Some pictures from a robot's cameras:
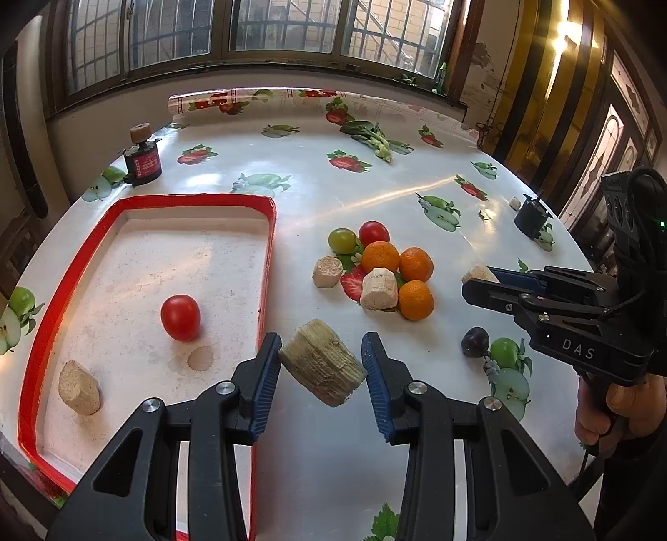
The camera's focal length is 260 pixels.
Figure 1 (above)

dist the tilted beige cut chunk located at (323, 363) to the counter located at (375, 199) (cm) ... 29
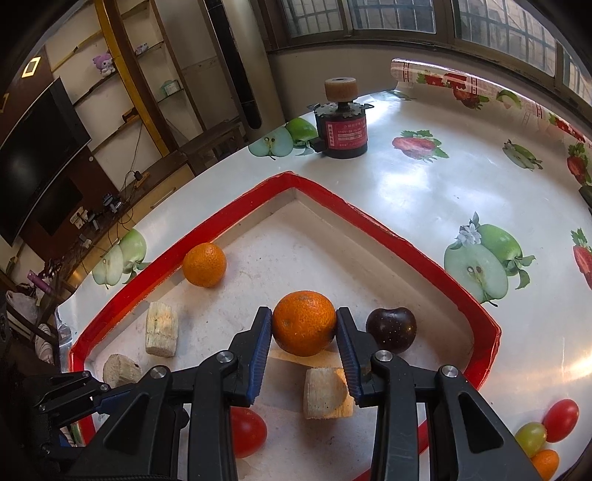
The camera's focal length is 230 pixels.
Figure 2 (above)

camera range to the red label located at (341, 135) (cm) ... 22
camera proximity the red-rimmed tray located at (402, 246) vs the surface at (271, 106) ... red-rimmed tray located at (402, 246)
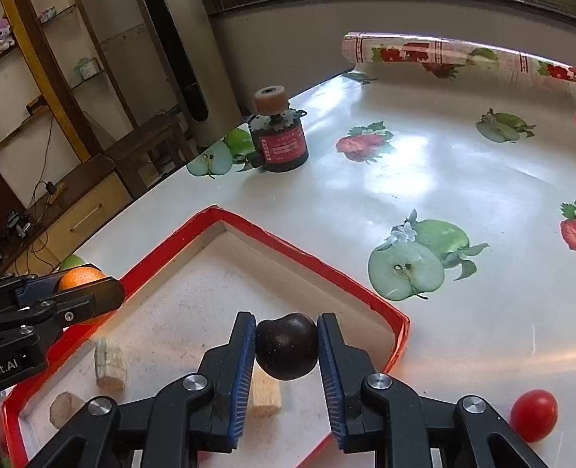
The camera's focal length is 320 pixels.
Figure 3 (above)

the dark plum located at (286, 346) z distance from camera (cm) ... 12
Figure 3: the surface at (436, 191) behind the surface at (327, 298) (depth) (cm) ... 5
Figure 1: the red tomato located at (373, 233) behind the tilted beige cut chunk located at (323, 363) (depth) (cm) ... 15
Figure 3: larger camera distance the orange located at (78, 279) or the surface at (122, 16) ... surface at (122, 16)
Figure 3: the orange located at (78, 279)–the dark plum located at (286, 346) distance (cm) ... 13
